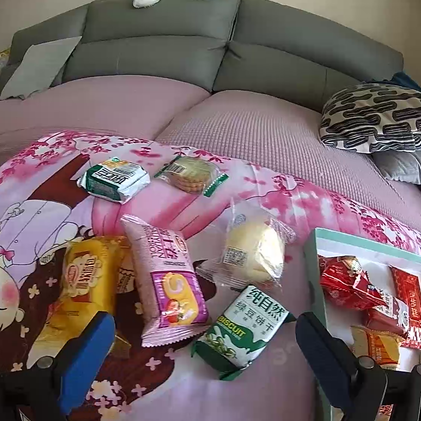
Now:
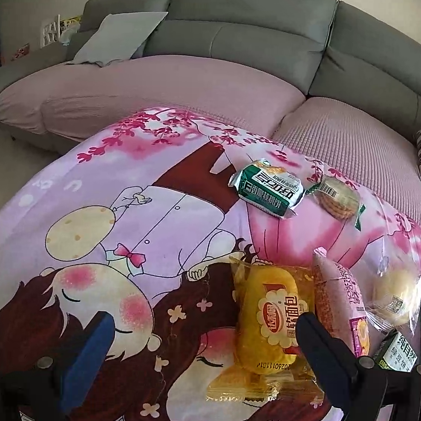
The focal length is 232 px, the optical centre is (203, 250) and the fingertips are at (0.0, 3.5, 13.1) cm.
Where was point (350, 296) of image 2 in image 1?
[154, 251]
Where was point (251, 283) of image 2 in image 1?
[69, 255]
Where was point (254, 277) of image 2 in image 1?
[71, 250]
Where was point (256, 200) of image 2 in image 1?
[100, 193]
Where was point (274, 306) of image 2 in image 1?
[75, 267]
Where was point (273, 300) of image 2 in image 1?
[77, 263]
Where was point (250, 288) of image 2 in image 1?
[68, 259]
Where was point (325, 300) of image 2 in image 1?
[131, 260]
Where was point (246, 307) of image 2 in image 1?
[64, 274]
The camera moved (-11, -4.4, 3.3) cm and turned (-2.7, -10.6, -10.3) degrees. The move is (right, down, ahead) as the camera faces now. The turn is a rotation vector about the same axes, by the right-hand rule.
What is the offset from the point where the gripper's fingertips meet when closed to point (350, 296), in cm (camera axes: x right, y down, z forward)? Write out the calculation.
Same point in image 1: (154, 251)
Lens distortion: too large to triangulate
Estimated depth ≈ 14.1 cm
Right of the camera ≈ 10.6 cm
Down from the camera ≈ 3.3 cm
Offset = (right, down, depth) - fingertips = (10.6, 3.3, 14.1) - (0.0, 3.5, 13.1) = (10.6, -0.2, 1.0) cm
Between the fingers? no
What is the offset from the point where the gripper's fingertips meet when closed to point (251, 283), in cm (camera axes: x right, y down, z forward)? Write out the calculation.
Same point in image 1: (69, 255)
Lens distortion: too large to triangulate
Estimated depth ≈ 15.3 cm
Right of the camera = (x - centre x) * depth / focal length = (251 - 203) * 15.3 / 232 = 3.2 cm
Down from the camera = (y - centre y) * depth / focal length = (283 - 250) * 15.3 / 232 = 2.2 cm
Offset = (right, down, depth) - fingertips = (3.2, 2.2, 15.3) - (0.0, 3.5, 13.1) = (3.2, -1.3, 2.2) cm
Between the fingers? no
